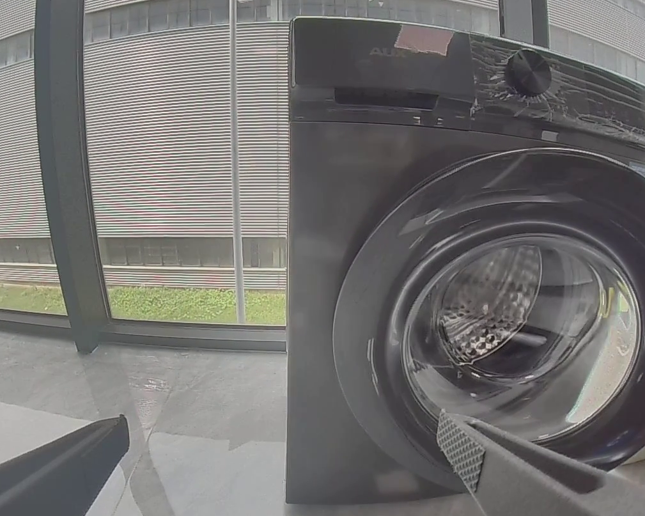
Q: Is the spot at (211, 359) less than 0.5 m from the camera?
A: no
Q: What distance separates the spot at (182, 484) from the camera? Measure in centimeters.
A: I'd estimate 59.9 cm.
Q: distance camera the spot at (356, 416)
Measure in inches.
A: I'd say 18.0 in.
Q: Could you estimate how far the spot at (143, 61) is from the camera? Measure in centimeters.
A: That's 85.3 cm.
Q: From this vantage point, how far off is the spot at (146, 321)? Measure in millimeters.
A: The camera is 1134 mm from the spot at (146, 321).
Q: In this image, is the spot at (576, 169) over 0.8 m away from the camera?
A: no
